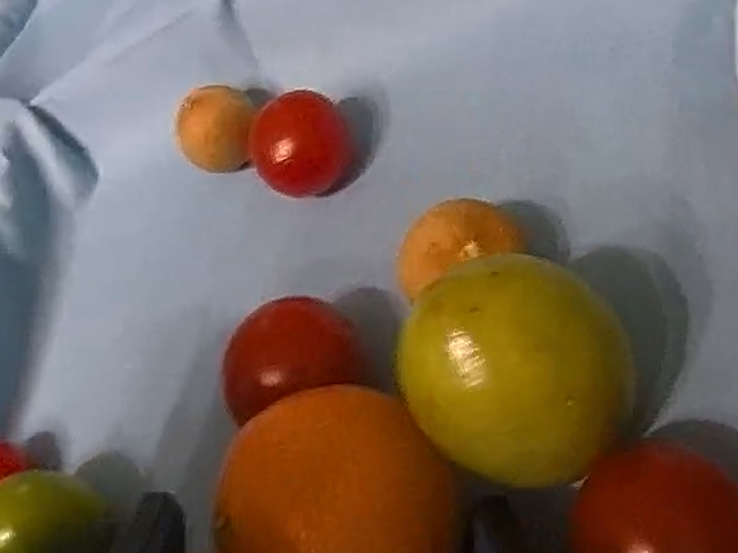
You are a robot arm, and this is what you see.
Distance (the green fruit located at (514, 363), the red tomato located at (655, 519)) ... 1.2 in.
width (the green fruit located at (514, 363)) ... 1.4 in.
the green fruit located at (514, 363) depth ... 3.7 in.
